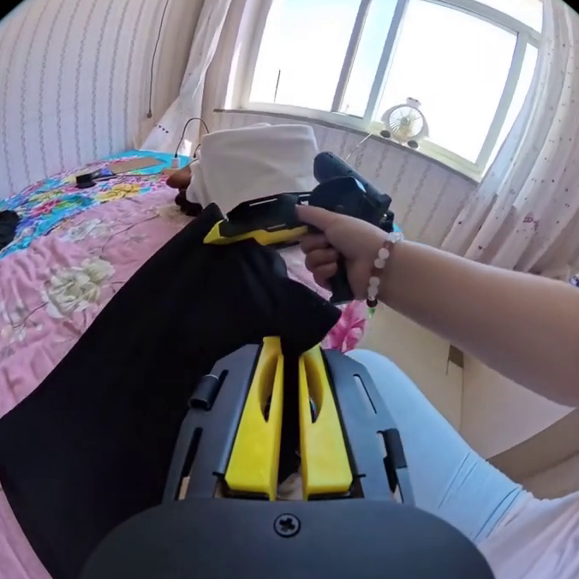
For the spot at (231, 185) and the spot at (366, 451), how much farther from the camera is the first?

It's 54.8cm deeper.

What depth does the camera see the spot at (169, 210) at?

The camera is 80.3cm from the spot at (169, 210).

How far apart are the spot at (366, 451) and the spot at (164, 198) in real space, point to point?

About 108.8cm, straight-line.

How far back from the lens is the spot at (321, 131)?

The depth is 170.0cm.

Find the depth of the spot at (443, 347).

158.8cm or so.

